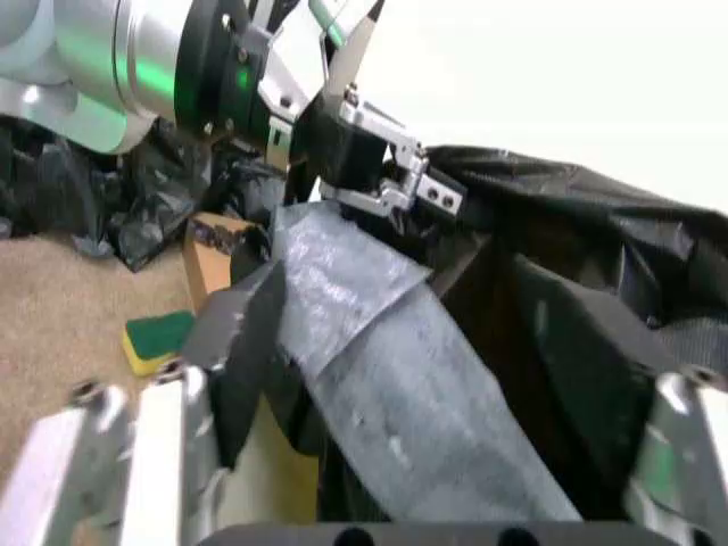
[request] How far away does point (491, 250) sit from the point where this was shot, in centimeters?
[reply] 22.2 cm.
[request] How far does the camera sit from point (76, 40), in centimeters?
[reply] 17.9 cm.
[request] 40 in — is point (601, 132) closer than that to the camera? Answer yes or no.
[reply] Yes.
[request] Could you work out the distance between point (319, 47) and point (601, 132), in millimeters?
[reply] 394 mm.
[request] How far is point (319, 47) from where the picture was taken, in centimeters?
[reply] 18.9 cm.
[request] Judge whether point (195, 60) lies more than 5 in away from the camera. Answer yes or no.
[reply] Yes.
